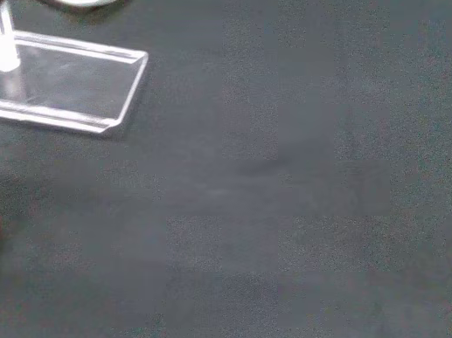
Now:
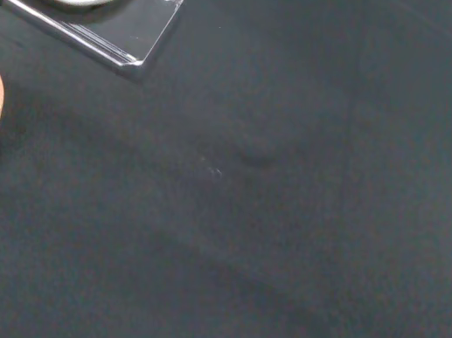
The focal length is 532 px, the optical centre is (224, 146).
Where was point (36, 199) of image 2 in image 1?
[44, 272]
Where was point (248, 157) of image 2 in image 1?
[245, 169]
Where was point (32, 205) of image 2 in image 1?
[42, 278]
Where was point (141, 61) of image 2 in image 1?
[119, 120]
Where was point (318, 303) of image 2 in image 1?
[355, 283]
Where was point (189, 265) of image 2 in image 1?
[207, 287]
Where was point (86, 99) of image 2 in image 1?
[74, 170]
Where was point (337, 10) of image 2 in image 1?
[304, 10]
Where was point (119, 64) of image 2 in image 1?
[99, 130]
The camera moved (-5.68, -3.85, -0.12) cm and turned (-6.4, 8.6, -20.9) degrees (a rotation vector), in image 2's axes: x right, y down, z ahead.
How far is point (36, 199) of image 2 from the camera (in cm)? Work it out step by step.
In image 1: (44, 272)
Lens distortion: small
Corrected for the turn = (44, 272) rotated by (6.4, -8.6, 20.9) degrees = (-71, 127)
Disparity in x = -71 − 36 = -107 px
Pixels from centre = -71 − 224 = -295 px
Depth = (focal length × move right − pixels from centre × move ahead) / disparity = (532 × (-5.68) − (-295) × (-0.12)) / (-107) = (-3021.76 − 35.4) / (-107) = -3057.16 / (-107) = 28.6 cm
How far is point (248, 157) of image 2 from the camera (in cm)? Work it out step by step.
In image 1: (245, 169)
Lens distortion: small
Corrected for the turn = (245, 169) rotated by (6.4, -8.6, 20.9) degrees = (168, 102)
Disparity in x = 168 − 248 = -80 px
Pixels from centre = 168 − 224 = -56 px
Depth = (focal length × move right − pixels from centre × move ahead) / disparity = (532 × (-5.68) − (-56) × (-0.12)) / (-80) = (-3021.76 − 6.72) / (-80) = -3028.48 / (-80) = 37.9 cm
